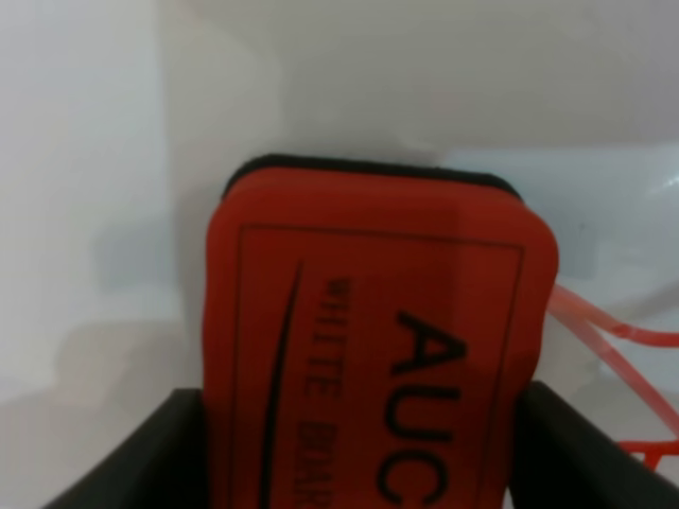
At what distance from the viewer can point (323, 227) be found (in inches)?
3.96

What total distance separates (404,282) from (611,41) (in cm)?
5.0

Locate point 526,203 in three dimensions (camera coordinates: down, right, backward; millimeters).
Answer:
(-10, 34, -115)

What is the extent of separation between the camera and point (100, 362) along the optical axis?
0.123 meters

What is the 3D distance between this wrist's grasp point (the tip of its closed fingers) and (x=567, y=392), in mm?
43

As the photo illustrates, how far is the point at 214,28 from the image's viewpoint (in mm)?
101

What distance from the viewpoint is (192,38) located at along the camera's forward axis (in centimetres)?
10.2

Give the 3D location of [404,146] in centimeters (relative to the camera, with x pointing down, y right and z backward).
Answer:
(-1.9, 1.1, -10.8)

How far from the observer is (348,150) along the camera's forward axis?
0.354 ft

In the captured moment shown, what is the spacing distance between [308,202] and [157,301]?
3.8 cm

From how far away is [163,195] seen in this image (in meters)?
0.110

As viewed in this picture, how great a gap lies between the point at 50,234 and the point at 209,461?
0.049m

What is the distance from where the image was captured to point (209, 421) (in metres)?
0.111

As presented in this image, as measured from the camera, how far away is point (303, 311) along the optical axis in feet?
0.344

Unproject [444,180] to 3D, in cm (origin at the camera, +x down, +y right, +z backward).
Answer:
(-1.3, 1.8, -10.6)

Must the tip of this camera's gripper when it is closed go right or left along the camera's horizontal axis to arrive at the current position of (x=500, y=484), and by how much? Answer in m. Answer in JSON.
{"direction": "right", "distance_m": 0.024}

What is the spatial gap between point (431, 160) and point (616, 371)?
0.195 ft

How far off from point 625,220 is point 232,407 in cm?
7.7

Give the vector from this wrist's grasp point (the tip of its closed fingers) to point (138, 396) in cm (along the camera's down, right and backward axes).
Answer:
(-0.4, -4.4, -0.6)

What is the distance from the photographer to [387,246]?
10.2 cm

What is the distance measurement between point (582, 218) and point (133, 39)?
82 mm
